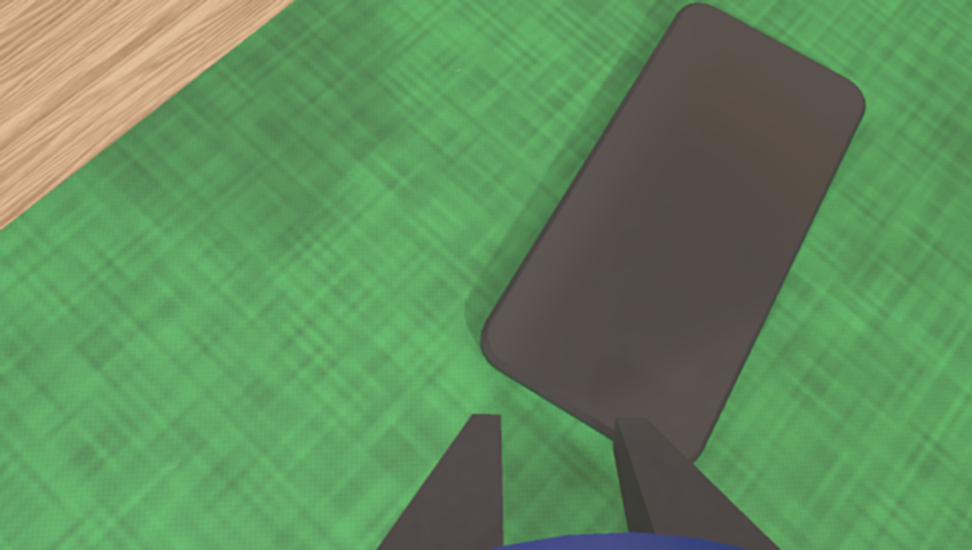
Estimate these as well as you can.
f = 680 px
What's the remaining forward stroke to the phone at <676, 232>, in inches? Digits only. 3.6
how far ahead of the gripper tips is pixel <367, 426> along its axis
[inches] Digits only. 1.9
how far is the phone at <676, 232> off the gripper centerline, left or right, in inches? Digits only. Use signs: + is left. -1.8
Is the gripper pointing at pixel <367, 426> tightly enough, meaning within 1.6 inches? Nope.
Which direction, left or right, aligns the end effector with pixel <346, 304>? left
